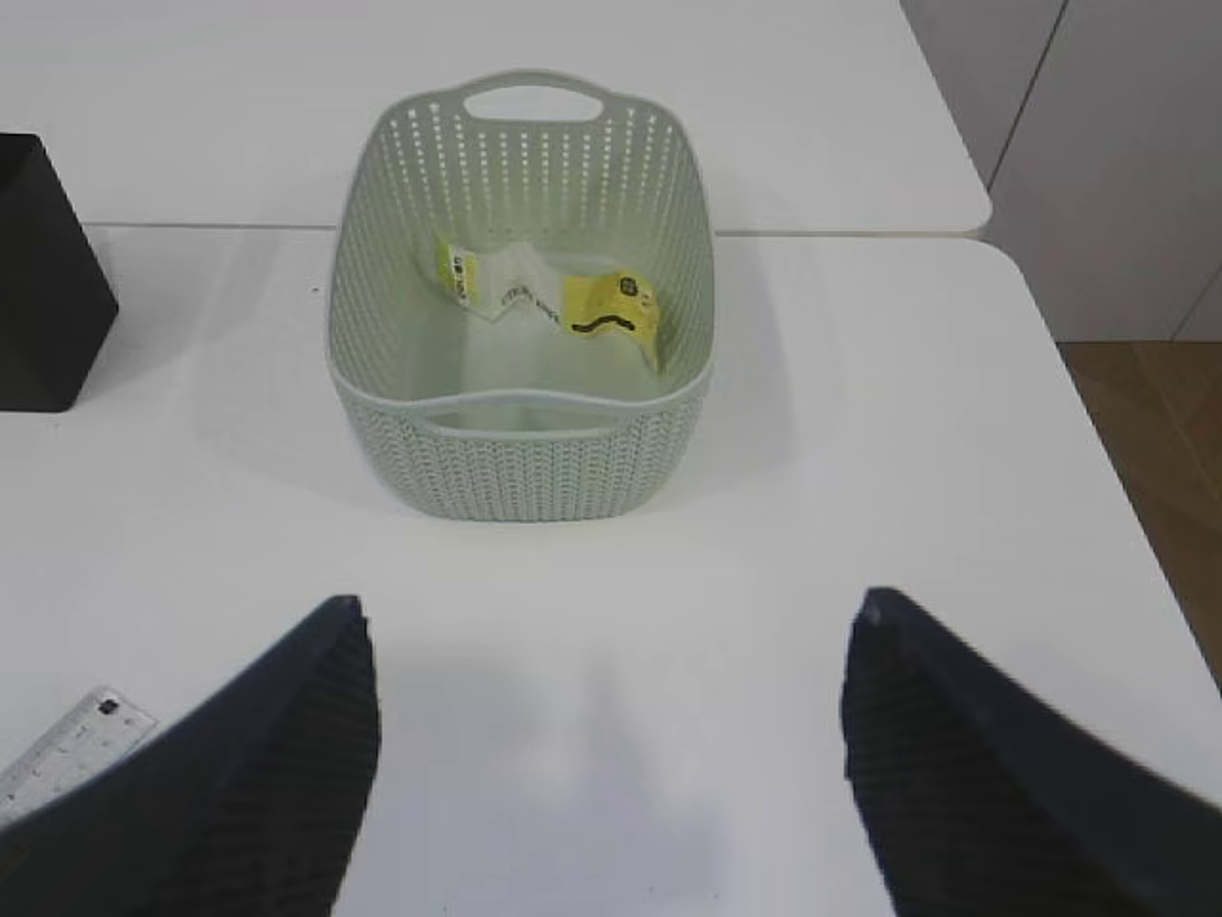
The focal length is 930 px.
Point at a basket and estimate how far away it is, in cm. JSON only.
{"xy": [526, 440], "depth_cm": 34.8}
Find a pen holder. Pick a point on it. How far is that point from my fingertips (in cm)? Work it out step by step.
Where the fingertips would meet: pixel (606, 619), depth ≈ 12.1 cm
Pen holder: pixel (48, 268), depth ≈ 41.7 cm
Ahead = object depth - fingertip depth = 41.7 - 12.1 = 29.6 cm
Right of the fingertips ≈ -24.9 cm
Down from the fingertips ≈ -9.3 cm
Straight-line distance = √(ahead² + right² + down²) = √(29.6² + (-24.9)² + (-9.3)²) = 39.8 cm
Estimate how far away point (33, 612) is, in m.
0.378
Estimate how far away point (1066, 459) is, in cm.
44.3
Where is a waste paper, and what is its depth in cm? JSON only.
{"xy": [611, 312], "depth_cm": 47.6}
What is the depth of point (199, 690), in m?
0.359
